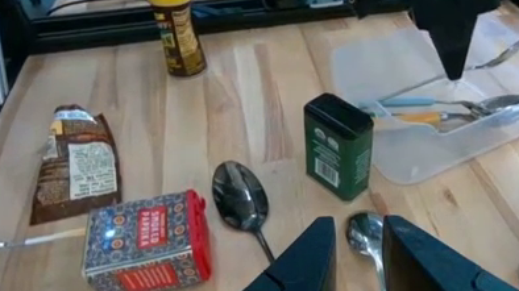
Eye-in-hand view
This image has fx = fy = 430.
In standard pixel coordinates, does the yellow-lidded jar have a larger x-coordinate than the brown packet near column 75, row 162?
A) yes
B) no
-> A
Viewing this photo on a small screen that starts at the top and scrolls down, which of the brown packet near column 75, row 162 or the yellow-lidded jar comes into view first?
A) the yellow-lidded jar
B) the brown packet
-> A
Would a leftward swipe starting at the brown packet near column 75, row 162, as seen by the camera, head toward the yellow-lidded jar?
A) no
B) yes
-> A
